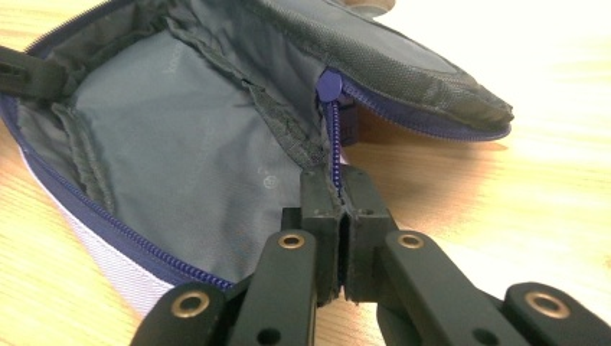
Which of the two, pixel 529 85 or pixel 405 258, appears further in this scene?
pixel 529 85

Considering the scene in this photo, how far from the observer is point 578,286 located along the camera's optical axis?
4.95 inches

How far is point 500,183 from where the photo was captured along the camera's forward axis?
0.154 metres

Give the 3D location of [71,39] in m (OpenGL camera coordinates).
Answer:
(-0.150, 0.086, -0.200)

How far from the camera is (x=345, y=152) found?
0.574 feet

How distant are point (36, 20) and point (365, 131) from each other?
0.328m

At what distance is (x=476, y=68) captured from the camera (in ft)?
0.656

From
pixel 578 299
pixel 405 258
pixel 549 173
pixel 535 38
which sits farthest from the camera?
pixel 535 38

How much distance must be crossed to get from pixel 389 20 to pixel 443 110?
0.155 meters

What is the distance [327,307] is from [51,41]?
8.95 inches

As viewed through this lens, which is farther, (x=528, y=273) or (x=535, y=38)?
(x=535, y=38)

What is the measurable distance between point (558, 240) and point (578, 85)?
0.106 metres

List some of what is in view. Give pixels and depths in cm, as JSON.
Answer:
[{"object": "blue slider", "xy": [329, 85], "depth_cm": 12.8}]

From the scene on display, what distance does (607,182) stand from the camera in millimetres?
149

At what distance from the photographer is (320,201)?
86 mm

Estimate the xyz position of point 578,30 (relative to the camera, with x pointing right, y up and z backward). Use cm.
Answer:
(18.4, 9.5, -20.9)

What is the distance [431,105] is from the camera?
11.4 cm

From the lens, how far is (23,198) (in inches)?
6.98
